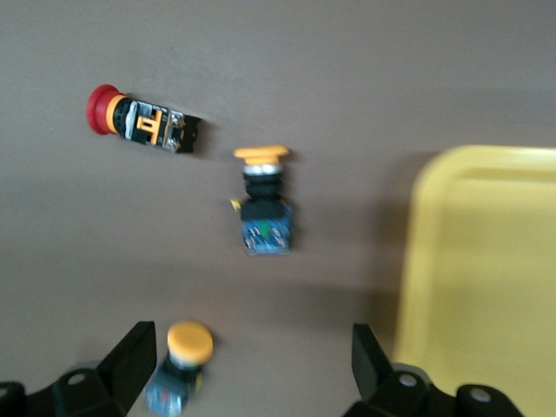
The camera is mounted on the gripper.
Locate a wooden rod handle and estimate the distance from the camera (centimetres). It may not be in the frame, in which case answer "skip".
skip
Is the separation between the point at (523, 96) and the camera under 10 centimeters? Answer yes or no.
No
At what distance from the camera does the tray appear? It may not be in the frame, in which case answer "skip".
~25.6 centimeters
